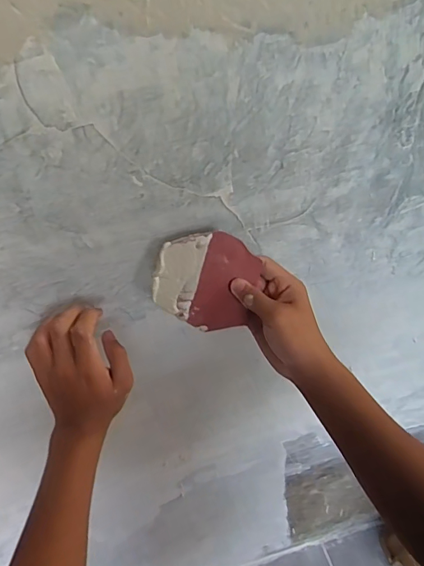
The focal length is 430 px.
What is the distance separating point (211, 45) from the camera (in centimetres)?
32.6

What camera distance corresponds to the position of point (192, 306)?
0.429 metres

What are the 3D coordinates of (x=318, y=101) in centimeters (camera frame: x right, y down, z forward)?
(9.4, -15.9, 37.6)

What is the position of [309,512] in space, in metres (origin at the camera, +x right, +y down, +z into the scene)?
(0.248, 0.581, 1.083)

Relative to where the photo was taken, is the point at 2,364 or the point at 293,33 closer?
the point at 293,33

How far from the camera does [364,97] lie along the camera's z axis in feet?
1.259

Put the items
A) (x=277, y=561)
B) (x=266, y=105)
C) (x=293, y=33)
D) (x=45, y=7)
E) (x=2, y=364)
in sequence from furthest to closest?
(x=277, y=561)
(x=2, y=364)
(x=266, y=105)
(x=293, y=33)
(x=45, y=7)

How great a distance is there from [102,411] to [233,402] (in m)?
0.288

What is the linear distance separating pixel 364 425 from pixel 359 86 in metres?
0.308

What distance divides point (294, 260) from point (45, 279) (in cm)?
26.9

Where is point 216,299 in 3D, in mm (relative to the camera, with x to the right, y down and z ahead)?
(5, 16, 432)

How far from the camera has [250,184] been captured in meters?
0.412

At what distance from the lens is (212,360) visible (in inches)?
22.43

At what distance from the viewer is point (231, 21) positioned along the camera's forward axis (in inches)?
12.56

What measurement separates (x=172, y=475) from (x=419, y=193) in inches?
24.16

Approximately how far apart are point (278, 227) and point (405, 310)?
27.6 centimetres

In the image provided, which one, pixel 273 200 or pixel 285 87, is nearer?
pixel 285 87

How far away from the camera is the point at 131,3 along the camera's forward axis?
294mm

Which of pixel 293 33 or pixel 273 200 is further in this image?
pixel 273 200

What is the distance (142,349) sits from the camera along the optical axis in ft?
1.742

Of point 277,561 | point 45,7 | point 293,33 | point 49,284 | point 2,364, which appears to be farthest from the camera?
point 277,561

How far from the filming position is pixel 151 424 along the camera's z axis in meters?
0.647

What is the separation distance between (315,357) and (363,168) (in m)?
0.197
